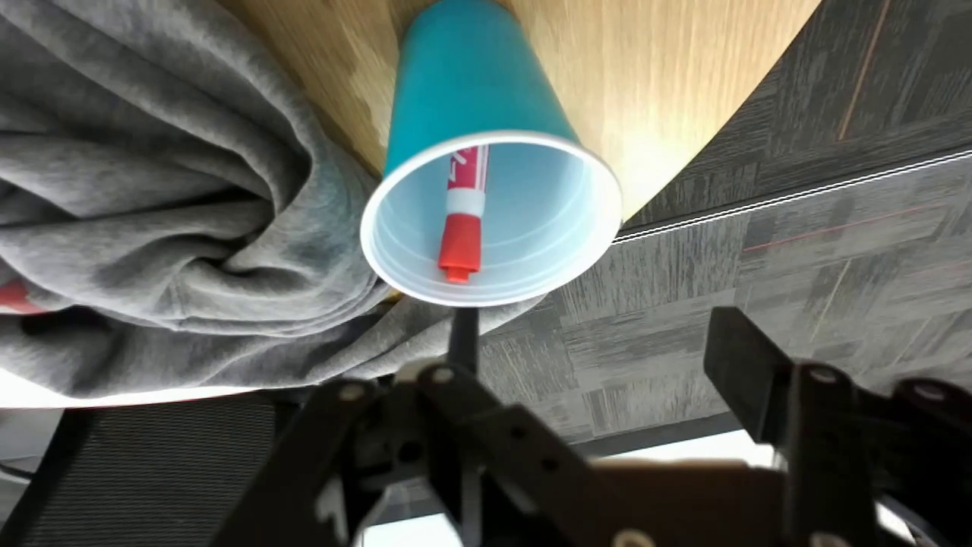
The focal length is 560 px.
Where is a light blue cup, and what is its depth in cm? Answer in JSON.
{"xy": [474, 92], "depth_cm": 18.6}
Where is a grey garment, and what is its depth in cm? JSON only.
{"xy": [184, 194], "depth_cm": 23.5}
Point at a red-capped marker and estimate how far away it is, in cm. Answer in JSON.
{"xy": [460, 251], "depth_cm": 23.0}
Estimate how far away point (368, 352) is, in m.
0.41
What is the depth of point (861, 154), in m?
1.41
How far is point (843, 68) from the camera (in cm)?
118.2
